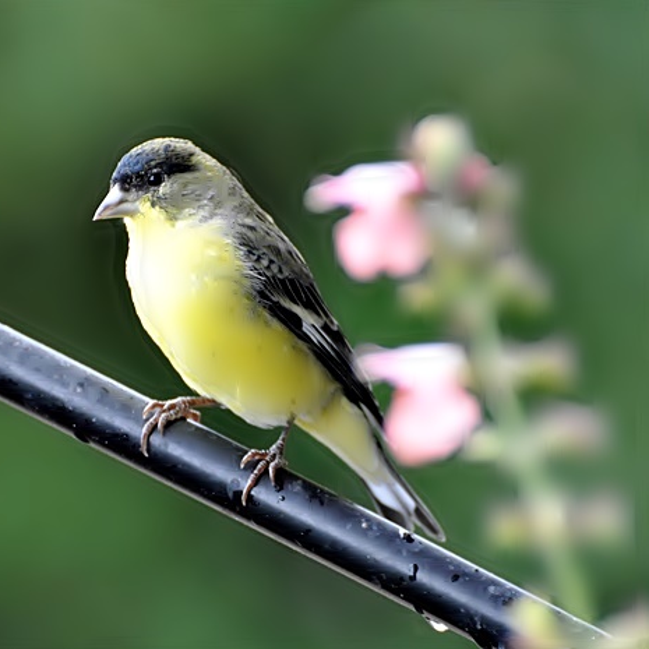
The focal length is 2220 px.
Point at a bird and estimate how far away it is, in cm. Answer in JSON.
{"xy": [244, 321], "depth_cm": 42.6}
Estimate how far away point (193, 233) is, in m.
0.437
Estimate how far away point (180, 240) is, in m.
0.433
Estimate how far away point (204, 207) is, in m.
0.453
